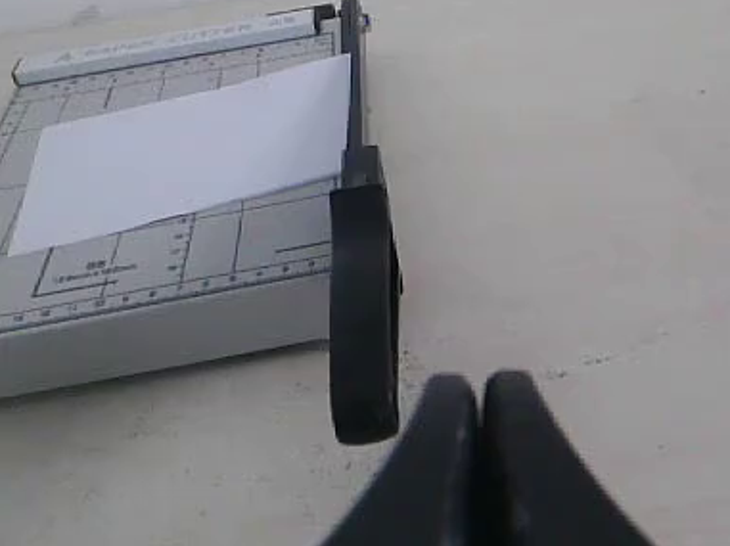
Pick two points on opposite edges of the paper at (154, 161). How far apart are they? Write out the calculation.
True size ≈ 14.7 cm
Edge pixels: (25, 193), (347, 114)
Apparent size = √((347 − 25)² + (193 − 114)²) = 332 px
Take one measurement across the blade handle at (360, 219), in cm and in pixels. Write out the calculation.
True size ≈ 1.9 cm
Edge pixels: (332, 219), (389, 219)
Apparent size = 389 − 332 = 57 px
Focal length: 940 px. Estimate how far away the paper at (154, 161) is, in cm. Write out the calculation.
Distance from the camera = focal length × true size ÷ apparent size = 940 × 14.7 ÷ 332 = 41.6 cm
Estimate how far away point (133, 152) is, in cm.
44.4
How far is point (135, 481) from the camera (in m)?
0.34
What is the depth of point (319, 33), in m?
0.52
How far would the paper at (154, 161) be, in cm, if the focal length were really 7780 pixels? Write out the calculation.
Distance from the camera = focal length × true size ÷ apparent size = 7780 × 14.7 ÷ 332 = 344.5 cm
